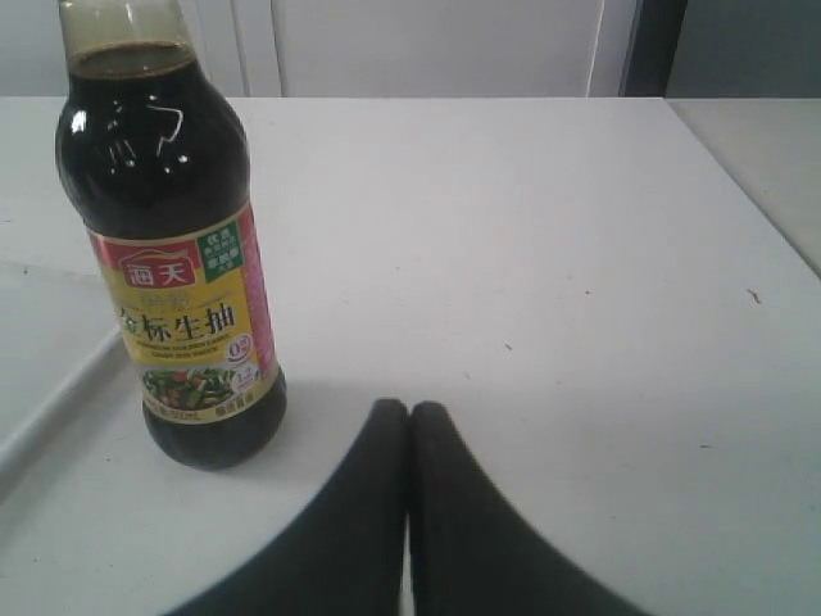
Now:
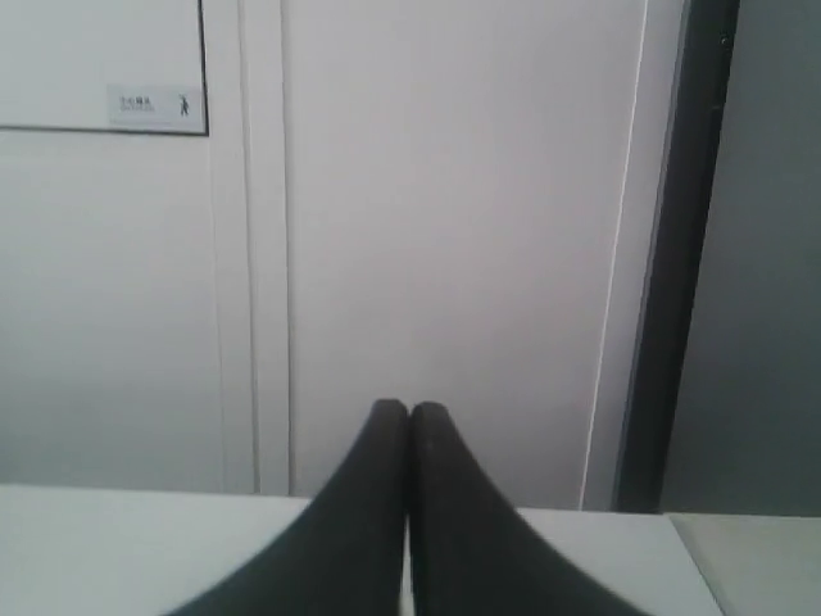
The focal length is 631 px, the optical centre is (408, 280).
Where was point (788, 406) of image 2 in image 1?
[789, 29]
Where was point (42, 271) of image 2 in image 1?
out of view
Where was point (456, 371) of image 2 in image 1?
[446, 18]
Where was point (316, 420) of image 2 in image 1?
[303, 80]
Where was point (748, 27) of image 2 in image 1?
out of view
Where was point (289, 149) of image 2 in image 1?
out of view
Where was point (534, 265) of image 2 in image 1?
out of view
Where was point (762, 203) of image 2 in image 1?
out of view
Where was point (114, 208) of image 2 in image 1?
out of view
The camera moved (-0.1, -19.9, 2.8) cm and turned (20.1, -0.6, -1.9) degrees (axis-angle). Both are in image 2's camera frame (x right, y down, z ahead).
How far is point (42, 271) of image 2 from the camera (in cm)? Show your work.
Same point in image 1: out of view, so can't triangulate
Depth: about 105.1 cm
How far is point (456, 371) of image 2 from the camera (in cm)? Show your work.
Same point in image 1: (446, 18)
Lens distortion: small
Corrected for the turn = (446, 18) rotated by (-20.1, 0.6, 1.9) degrees = (454, 254)
Disparity in y = 254 - 371 = -117 px
Pixels from centre = 254 - 280 = -26 px
Depth = (focal length * move down - pixels from centre * move ahead) / disparity = (631 * (-19.9) - (-26) * 2.8) / (-117) = (-12556.9 - (-72.8)) / (-117) = -12484.1 / (-117) = 106.7 cm
